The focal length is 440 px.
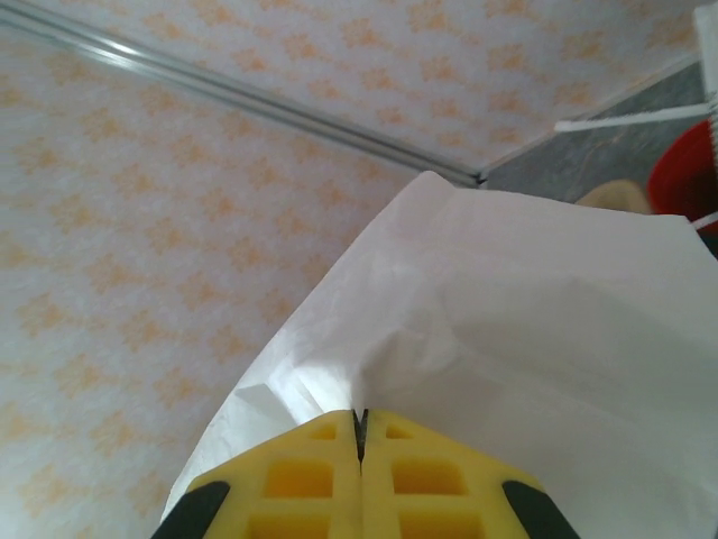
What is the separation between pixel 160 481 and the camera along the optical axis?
1.990 feet

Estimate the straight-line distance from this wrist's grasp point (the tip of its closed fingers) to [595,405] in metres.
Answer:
0.085

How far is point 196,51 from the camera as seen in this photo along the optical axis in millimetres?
669

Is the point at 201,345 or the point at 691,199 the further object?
the point at 201,345

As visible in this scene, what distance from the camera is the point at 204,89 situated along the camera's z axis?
707 mm

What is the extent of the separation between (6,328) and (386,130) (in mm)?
650

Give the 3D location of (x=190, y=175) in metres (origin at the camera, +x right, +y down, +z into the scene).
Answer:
(-0.274, -0.142, 0.691)

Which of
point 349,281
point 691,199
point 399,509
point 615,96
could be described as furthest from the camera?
point 615,96

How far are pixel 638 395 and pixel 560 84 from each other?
1.945 feet

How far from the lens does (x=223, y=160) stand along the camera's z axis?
2.354ft

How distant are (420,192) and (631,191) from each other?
0.359m

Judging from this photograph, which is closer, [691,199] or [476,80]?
[691,199]

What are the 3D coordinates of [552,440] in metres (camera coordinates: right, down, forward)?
(0.056, 0.052, 0.130)

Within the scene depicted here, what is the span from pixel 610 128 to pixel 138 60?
0.703 m

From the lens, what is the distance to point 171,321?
64.5cm

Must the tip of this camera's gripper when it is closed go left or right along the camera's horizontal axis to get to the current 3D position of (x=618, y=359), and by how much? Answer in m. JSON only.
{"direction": "right", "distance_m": 0.083}

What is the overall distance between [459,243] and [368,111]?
0.643 m

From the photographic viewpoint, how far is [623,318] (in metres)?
0.147

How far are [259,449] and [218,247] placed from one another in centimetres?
65.6

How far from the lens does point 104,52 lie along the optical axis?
2.130 ft

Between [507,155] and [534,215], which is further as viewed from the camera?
[507,155]

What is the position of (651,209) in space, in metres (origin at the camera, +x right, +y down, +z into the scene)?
(0.277, -0.054, 0.419)

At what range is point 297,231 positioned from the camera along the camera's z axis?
750 mm

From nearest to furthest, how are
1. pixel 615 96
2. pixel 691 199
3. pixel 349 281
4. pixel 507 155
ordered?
pixel 349 281
pixel 691 199
pixel 615 96
pixel 507 155

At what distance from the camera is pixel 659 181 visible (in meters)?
0.403

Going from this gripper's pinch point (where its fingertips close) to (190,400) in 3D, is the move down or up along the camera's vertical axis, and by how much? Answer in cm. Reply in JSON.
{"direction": "down", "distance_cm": 16.1}

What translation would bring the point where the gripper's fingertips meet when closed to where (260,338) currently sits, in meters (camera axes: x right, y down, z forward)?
(-0.163, 0.080, 0.602)
